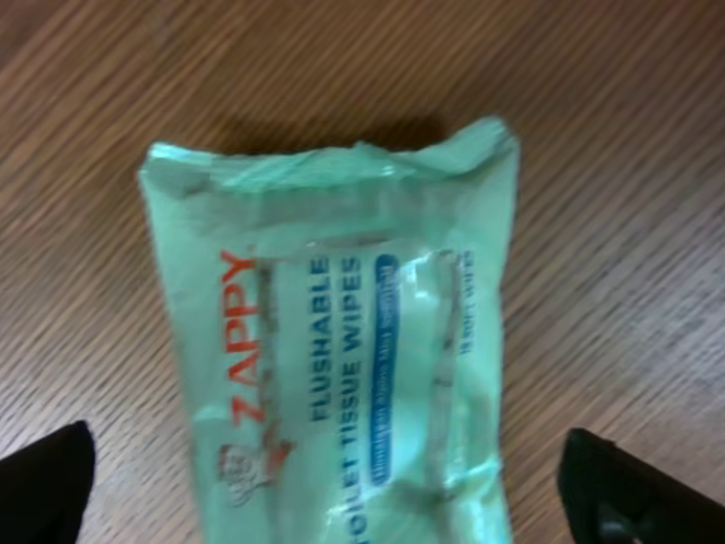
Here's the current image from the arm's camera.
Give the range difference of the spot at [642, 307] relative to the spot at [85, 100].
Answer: 2.0 cm
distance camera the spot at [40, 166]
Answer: 11.9 cm
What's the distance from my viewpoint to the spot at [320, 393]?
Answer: 10.0 cm
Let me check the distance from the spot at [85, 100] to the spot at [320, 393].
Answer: 9.4 cm
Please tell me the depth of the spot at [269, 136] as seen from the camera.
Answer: 12.3 cm
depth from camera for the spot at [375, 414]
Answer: 10.4 cm
